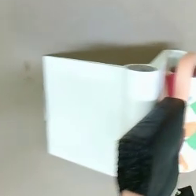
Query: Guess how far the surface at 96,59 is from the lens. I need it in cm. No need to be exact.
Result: Roughly 27 centimetres from the viewpoint.
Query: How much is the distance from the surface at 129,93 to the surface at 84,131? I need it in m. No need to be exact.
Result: Somewhere around 0.07 metres.
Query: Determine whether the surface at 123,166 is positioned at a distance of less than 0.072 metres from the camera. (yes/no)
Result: No
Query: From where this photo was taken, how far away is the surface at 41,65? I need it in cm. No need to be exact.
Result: Estimated at 26 centimetres.
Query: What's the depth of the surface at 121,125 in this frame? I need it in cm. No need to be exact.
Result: Around 22 centimetres.
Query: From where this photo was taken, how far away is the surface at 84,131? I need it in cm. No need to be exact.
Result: That's 25 centimetres.
